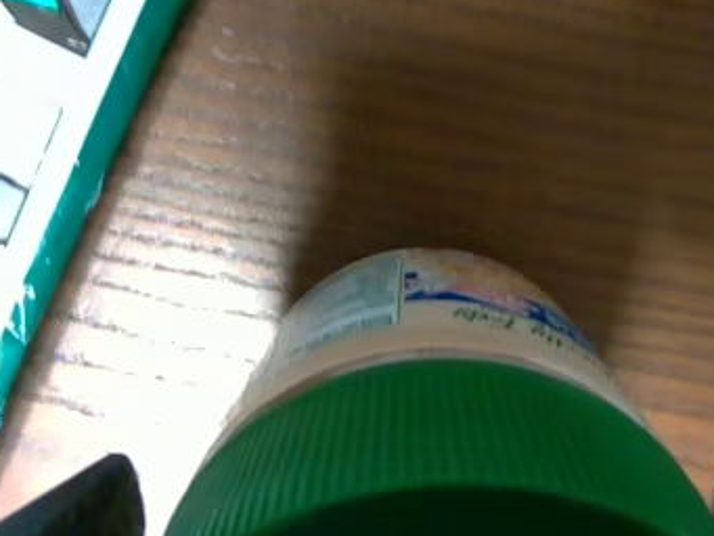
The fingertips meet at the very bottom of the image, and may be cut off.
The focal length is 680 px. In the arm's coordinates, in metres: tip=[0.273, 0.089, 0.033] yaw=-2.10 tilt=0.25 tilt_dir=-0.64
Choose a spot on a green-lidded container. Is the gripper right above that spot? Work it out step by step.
Green-lidded container: pixel (426, 476)
Spot straight below the gripper: (411, 392)
Error right in the picture ≈ 0.000 m
Error up in the picture ≈ 0.024 m, ignoring height (the point only appears below the landing spot because of the viewpoint)
Picture right, in the arm's axes = (cos(yaw), sin(yaw)) = (cos(-2.10), sin(-2.10)) = (-0.505, -0.863)
Picture up, in the arm's axes = (-sin(yaw), cos(yaw)) = (0.863, -0.505)
Move = error right · picture right + error up · picture up = 0.000 · (-0.505, -0.863) + 0.024 · (0.863, -0.505) = (0.021, -0.012) m
Target = tip + move = (0.273, 0.089) + (0.021, -0.012) = (0.294, 0.077) m
Distance to move = √(0.021² + (-0.012)²) = 0.024 m
Lined up (within 0.02 m)? 0.024 ≥ 0.02, so no
